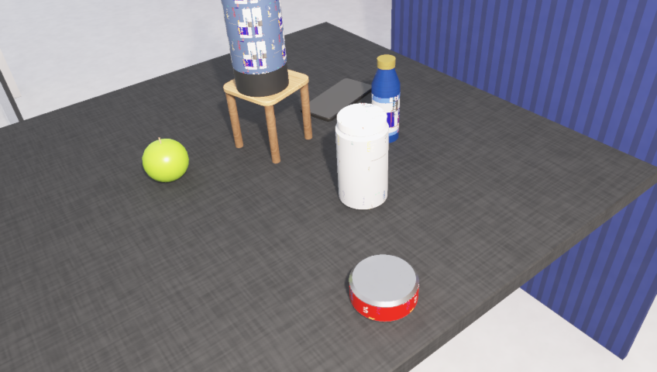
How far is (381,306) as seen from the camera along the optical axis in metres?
0.615

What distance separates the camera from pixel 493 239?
737 mm

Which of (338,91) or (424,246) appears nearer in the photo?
(424,246)

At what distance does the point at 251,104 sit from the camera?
1081 millimetres

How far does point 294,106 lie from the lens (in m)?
1.064

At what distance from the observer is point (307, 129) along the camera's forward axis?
0.951 meters

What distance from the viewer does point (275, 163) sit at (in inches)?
35.83

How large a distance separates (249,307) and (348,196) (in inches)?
8.81

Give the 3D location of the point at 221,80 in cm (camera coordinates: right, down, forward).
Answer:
(-23.6, -23.4, 117.6)

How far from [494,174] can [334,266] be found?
1.049 ft

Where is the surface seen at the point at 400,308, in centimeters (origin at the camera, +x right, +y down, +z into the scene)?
(8.4, 14.3, 62.1)

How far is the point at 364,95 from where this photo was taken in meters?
1.076

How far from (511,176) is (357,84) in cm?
39.8

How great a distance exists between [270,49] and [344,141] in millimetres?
199

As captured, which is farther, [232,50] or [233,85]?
[233,85]

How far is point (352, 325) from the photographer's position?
2.082 feet

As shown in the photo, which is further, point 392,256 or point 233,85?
point 233,85

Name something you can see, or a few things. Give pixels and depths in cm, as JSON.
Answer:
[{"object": "bottle", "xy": [387, 93], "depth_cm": 88.1}, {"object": "jar", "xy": [362, 156], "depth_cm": 73.4}, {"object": "can", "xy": [383, 287], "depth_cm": 63.2}, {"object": "phone", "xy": [338, 98], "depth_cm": 106.3}]
